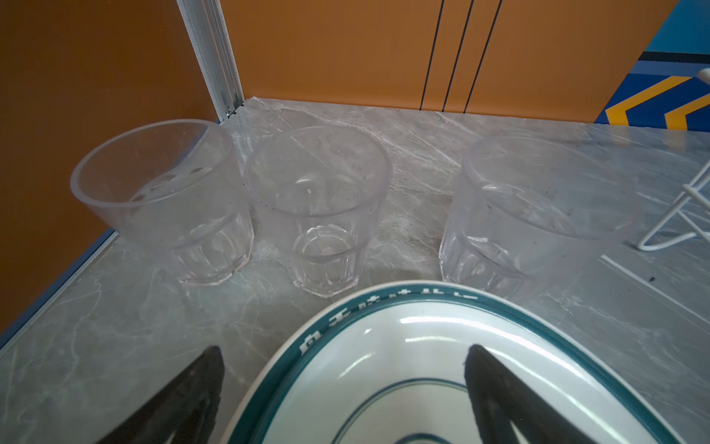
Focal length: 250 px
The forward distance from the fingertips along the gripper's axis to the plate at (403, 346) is 2.6 centimeters.
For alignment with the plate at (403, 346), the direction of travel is right.
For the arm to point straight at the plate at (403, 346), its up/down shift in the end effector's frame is 2.7 centimeters down.
